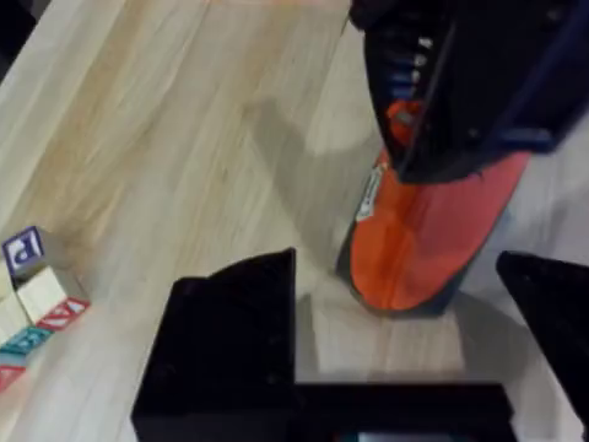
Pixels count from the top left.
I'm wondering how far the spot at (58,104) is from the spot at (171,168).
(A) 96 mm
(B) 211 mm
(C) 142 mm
(C) 142 mm

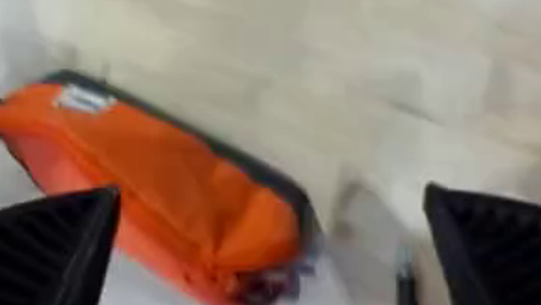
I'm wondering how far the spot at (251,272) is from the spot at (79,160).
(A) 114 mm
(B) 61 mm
(A) 114 mm

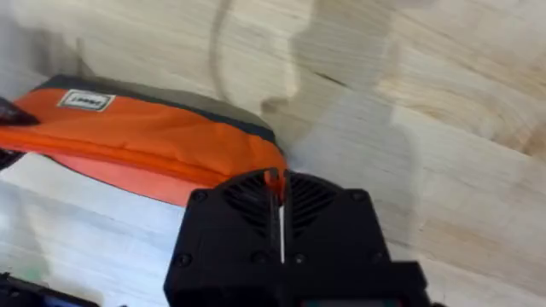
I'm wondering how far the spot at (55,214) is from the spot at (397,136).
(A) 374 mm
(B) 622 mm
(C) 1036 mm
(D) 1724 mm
(A) 374 mm

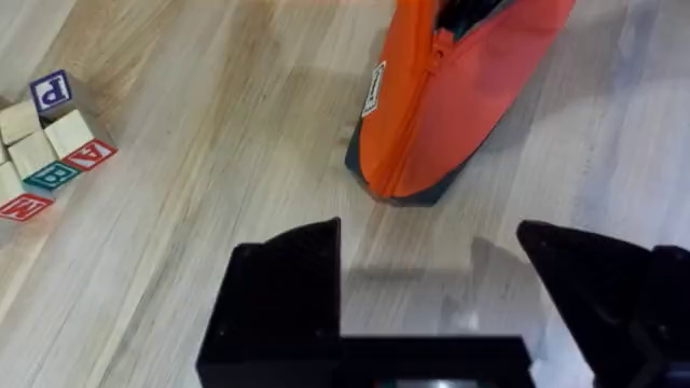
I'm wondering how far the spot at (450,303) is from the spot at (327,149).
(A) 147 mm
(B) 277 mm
(A) 147 mm

